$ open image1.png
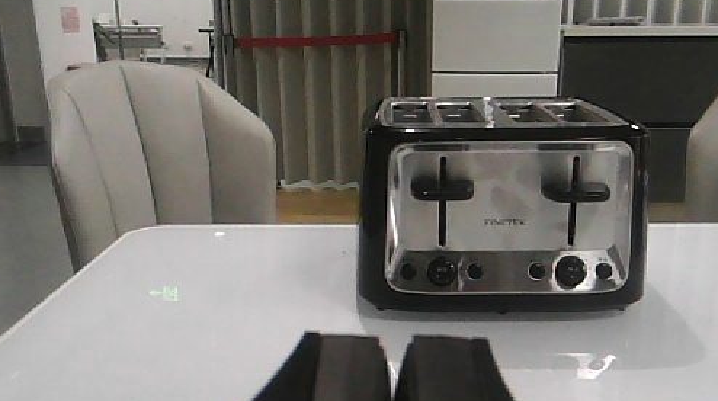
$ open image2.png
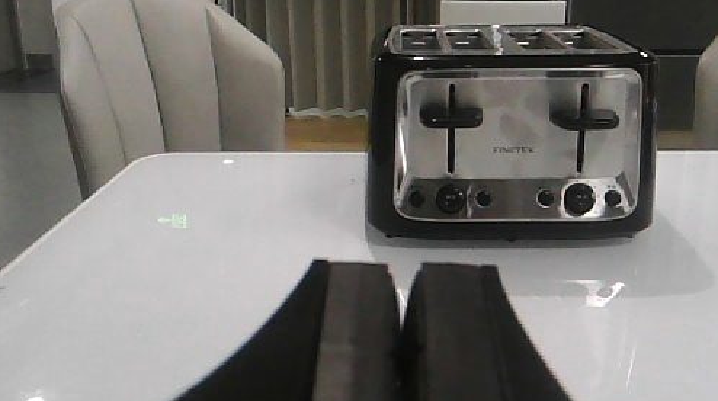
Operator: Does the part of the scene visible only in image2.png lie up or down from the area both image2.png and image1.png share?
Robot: down
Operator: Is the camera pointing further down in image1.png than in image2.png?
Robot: no
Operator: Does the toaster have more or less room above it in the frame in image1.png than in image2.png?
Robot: more
